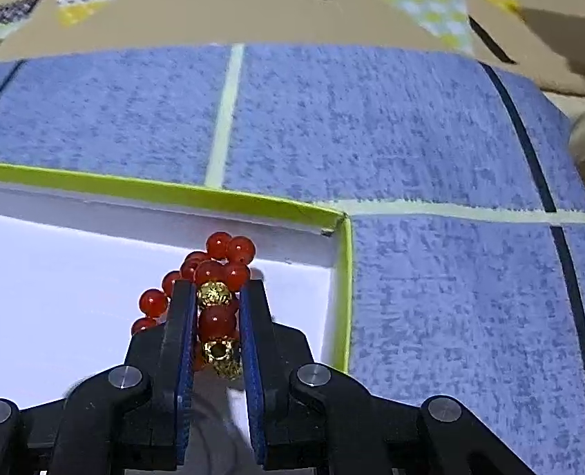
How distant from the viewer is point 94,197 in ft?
0.47

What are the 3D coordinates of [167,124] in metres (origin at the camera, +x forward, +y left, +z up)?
(0.195, 0.060, 0.055)

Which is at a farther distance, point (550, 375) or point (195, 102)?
point (195, 102)

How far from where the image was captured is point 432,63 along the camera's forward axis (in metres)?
0.23

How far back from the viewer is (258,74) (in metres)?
0.22

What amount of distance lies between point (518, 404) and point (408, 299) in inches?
2.31

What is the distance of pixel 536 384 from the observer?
0.13 metres

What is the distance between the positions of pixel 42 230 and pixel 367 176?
0.14 m

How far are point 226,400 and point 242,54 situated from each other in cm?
18.8

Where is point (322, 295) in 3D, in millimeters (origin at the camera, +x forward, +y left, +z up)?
(151, -11, -21)

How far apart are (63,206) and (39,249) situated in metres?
0.02

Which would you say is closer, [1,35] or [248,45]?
[248,45]

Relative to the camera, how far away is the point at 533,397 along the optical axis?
0.423 ft

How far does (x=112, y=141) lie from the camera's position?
19.0cm

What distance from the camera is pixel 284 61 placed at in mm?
226

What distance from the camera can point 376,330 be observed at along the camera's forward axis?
0.472 ft

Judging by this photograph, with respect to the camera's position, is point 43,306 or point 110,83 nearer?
point 43,306

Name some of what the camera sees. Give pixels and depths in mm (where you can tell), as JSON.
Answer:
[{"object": "lime-edged shallow box", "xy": [107, 181], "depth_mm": 139}, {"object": "red bead bracelet", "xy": [228, 259]}]
